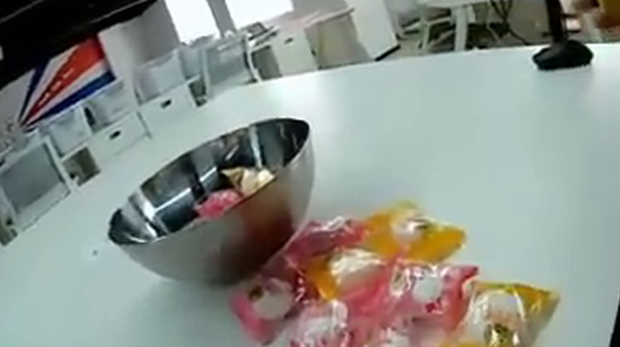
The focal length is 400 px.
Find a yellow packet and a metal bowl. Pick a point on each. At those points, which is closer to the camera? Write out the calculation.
Yellow packet: at (401, 229), depth ≈ 29.3 cm
Metal bowl: at (184, 239), depth ≈ 24.8 cm
Depths: 24.8 < 29.3
Closer to the camera: metal bowl
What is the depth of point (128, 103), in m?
2.180
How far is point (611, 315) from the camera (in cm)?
18.4
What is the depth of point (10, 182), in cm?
162.1
